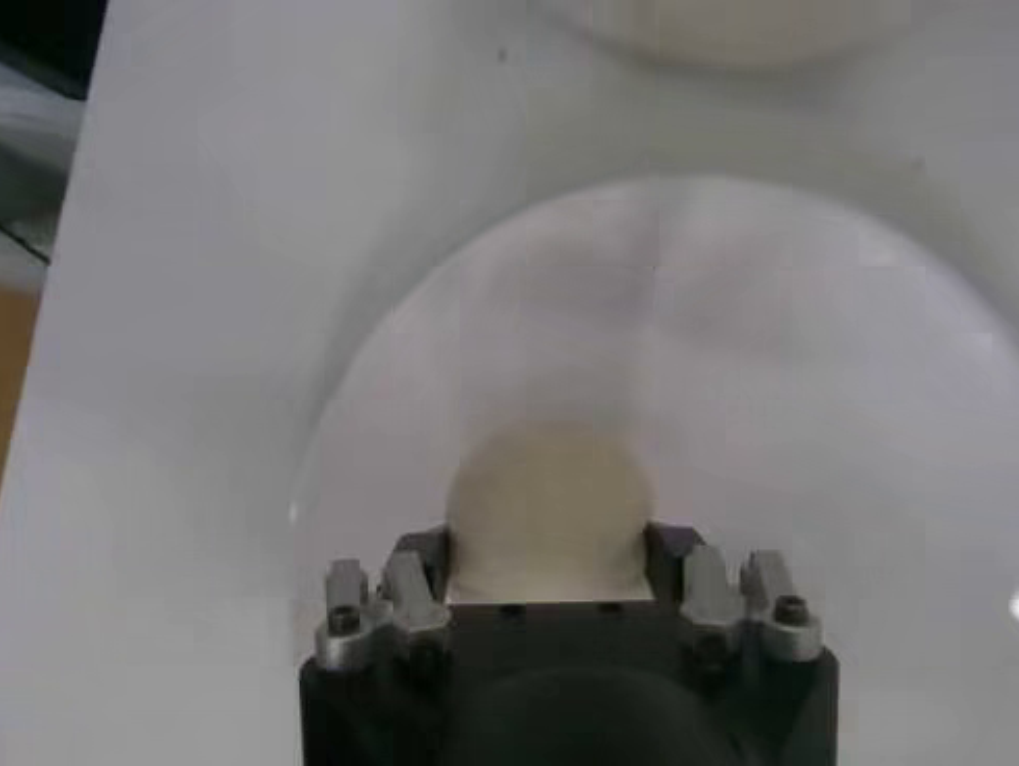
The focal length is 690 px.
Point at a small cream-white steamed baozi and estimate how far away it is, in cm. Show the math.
Location: (547, 504)
Endpoints: (446, 513), (651, 513)
Span in pixels = 651 - 446 = 205 px
Actual span: about 7.0 cm
Depth = focal length * actual span / span in pixels = 690 * 7.0 / 205 = 23.6 cm
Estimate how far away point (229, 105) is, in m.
0.287
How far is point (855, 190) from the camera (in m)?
0.300
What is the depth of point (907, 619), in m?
0.287
